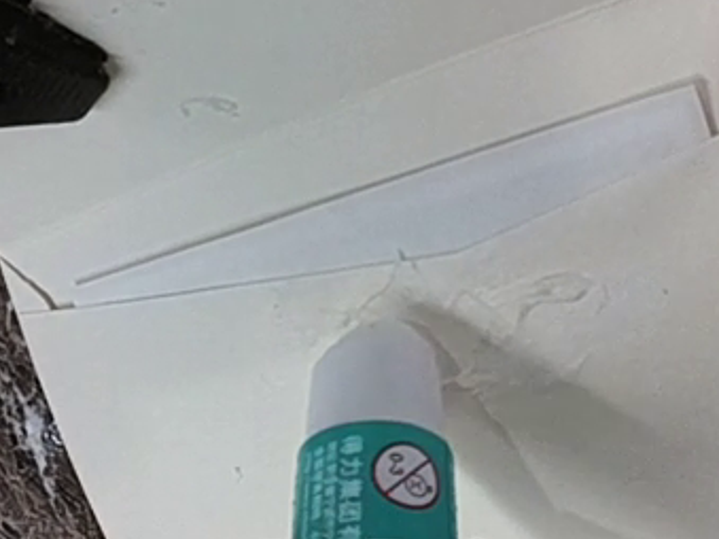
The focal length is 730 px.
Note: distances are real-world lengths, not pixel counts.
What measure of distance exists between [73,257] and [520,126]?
0.321ft

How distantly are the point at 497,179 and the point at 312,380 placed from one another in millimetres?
42

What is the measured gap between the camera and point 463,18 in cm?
10.2

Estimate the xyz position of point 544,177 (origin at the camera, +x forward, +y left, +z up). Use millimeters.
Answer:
(105, -28, 14)

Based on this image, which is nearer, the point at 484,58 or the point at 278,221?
the point at 484,58

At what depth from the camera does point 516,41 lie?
0.334 ft

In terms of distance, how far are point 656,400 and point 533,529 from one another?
0.033 m

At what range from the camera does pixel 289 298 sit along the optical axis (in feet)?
0.422

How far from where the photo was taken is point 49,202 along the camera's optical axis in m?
0.144

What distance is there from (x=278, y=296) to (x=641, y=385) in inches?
2.51

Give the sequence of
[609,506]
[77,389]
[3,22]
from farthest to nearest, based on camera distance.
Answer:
[77,389] > [609,506] > [3,22]

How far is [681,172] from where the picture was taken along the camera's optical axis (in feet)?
0.318

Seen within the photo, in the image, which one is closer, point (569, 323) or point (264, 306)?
point (569, 323)

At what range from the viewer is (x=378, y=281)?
0.121 metres

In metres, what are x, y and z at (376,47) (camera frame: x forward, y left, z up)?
(0.108, -0.003, 0.034)

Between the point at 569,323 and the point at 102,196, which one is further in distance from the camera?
the point at 102,196

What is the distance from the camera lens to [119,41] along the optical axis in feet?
0.366

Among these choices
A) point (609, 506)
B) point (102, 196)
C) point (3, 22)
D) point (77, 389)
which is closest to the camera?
point (3, 22)

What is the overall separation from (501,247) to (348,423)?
1.42 inches

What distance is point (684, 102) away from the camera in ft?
0.310

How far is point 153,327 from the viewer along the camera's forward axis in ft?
0.472

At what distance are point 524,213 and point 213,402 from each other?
2.87 inches

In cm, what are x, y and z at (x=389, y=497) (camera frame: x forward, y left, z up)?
(8.9, -0.4, -2.9)
